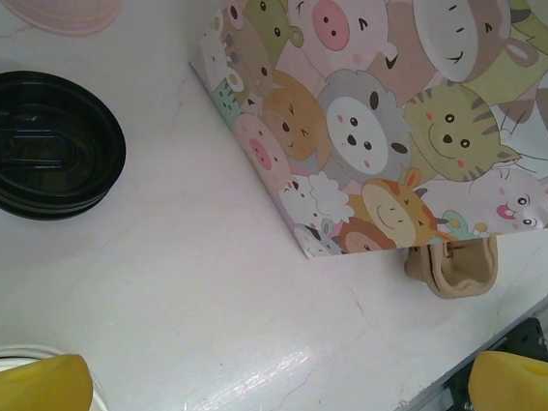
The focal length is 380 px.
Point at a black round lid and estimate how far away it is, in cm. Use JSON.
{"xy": [45, 147], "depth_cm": 24.2}
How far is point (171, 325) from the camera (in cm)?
29.6
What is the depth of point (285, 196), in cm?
31.9
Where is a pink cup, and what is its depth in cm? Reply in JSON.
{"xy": [61, 16], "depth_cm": 26.7}
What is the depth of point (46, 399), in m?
0.079
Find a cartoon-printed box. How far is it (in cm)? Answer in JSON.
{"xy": [395, 123], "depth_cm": 19.6}
